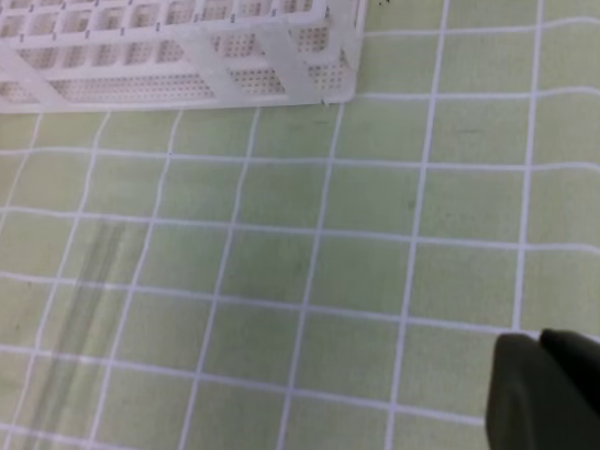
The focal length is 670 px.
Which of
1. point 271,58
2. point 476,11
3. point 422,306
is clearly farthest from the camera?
point 476,11

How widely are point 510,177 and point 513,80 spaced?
5.2cm

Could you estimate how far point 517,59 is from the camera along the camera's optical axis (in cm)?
33.8

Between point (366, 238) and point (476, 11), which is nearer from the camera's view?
point (366, 238)

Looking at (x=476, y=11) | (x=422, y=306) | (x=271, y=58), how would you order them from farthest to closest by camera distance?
1. (x=476, y=11)
2. (x=271, y=58)
3. (x=422, y=306)

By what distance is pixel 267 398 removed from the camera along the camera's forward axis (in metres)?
0.307

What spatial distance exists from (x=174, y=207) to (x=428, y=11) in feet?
0.564

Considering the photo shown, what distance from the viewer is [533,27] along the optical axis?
0.343 meters

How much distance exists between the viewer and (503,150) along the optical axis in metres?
0.321

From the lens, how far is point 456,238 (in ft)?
1.022

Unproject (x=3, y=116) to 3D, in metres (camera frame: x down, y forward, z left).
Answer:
(-0.068, 0.422, 0.187)

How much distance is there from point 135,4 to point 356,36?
11.3 centimetres

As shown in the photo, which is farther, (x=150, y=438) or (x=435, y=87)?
(x=435, y=87)

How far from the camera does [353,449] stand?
0.288 m

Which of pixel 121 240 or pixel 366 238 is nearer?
pixel 366 238

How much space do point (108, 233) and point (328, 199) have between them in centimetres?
12.4

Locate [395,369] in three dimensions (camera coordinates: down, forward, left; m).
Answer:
(0.064, 0.296, -0.042)

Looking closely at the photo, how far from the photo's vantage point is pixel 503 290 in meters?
0.296

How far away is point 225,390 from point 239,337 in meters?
0.026

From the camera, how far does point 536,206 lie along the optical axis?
306 mm

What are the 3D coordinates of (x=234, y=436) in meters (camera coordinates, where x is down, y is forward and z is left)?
(0.097, 0.304, 0.030)

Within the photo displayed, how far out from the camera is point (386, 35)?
0.365 m

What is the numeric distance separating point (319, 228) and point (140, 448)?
0.136 m
